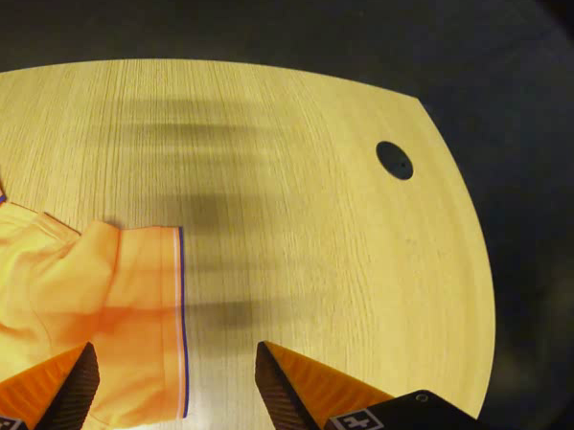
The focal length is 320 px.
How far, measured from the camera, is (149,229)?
20.8cm

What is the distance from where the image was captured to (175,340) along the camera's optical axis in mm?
181

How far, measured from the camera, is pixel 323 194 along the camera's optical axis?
11.07 inches

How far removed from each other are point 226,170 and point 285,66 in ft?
0.652

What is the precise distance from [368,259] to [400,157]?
15.6 centimetres

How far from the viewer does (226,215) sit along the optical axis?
9.32 inches

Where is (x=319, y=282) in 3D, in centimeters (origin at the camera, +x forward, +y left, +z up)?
(24.2, -2.8, -6.0)

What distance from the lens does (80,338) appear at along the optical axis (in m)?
0.154

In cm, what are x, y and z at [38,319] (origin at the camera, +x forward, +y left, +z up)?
(14.6, 15.9, -8.3)

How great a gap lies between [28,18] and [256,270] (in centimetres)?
34.6

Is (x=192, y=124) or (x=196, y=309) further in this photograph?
(x=192, y=124)

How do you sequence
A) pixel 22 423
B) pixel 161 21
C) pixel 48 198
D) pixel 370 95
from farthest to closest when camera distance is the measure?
1. pixel 370 95
2. pixel 161 21
3. pixel 48 198
4. pixel 22 423

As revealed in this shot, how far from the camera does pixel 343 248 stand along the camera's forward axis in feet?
0.868

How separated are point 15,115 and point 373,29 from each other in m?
0.398

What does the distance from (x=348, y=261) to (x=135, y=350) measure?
0.604ft

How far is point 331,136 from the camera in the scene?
0.322 metres

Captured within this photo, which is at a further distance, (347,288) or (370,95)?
(370,95)

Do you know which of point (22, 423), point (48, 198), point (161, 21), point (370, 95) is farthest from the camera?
point (370, 95)

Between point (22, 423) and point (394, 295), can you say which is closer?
point (22, 423)

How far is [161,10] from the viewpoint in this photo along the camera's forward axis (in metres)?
0.219

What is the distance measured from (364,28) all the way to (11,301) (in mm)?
441

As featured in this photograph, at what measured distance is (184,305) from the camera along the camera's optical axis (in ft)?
0.639

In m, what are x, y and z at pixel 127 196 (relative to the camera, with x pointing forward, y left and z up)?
(0.213, 0.120, 0.017)
